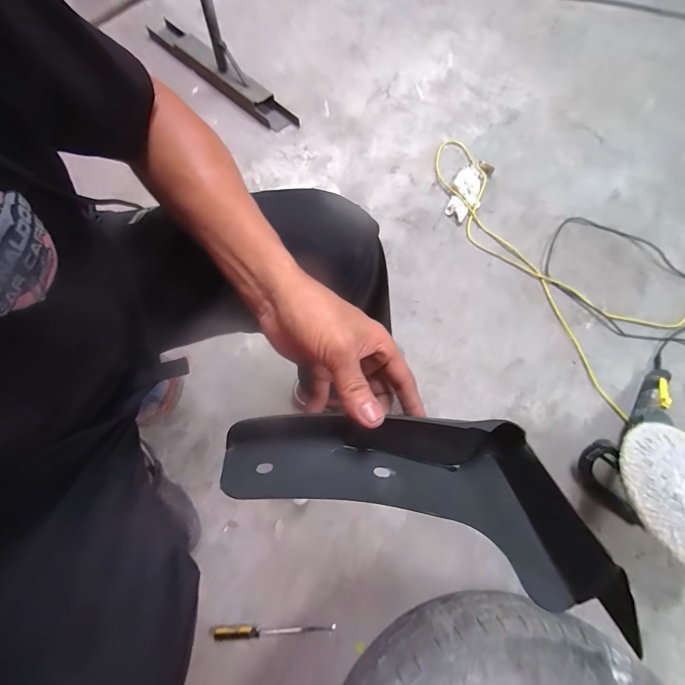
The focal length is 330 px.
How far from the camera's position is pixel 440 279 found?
87.1 centimetres

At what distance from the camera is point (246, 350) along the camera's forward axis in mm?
792

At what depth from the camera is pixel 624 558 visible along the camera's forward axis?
2.245ft

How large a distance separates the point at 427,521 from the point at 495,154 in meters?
1.055

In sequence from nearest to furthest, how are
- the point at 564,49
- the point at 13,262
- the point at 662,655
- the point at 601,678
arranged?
1. the point at 13,262
2. the point at 601,678
3. the point at 662,655
4. the point at 564,49

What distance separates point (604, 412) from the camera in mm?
757

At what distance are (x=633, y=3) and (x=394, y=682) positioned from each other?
2.182 meters

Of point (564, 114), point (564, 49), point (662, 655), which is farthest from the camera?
point (564, 49)

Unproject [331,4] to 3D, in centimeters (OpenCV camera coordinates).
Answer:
(-4.1, -131.9, 128.2)

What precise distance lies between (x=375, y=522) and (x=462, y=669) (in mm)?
266

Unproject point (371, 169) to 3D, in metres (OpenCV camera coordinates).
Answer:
(0.093, -0.536, 1.021)

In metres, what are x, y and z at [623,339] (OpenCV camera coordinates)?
(0.710, -0.007, 0.826)

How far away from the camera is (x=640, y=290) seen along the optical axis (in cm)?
86.2

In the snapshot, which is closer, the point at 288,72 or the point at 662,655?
the point at 662,655

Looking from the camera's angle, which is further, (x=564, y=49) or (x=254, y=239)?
(x=564, y=49)

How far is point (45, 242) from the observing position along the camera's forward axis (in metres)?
0.233

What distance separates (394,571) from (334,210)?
67.8 centimetres

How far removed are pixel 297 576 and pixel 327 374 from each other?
1.802 ft

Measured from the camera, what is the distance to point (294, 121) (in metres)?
1.055

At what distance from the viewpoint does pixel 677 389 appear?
0.782m

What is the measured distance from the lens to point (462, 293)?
85.5cm

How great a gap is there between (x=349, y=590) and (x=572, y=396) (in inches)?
25.29

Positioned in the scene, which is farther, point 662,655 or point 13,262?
point 662,655
